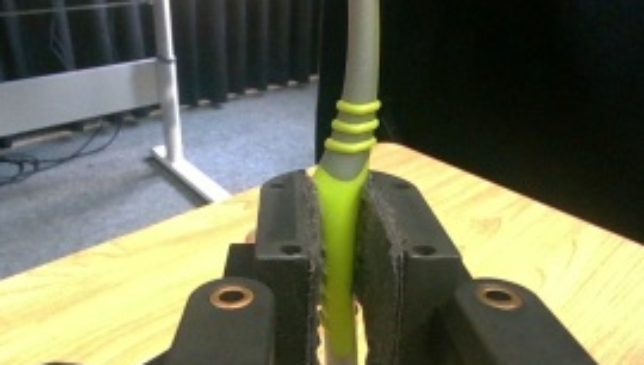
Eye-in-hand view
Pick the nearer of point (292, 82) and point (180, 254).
Point (180, 254)

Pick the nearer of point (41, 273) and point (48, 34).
Point (41, 273)

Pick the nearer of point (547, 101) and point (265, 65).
Point (547, 101)

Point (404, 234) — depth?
0.08 meters

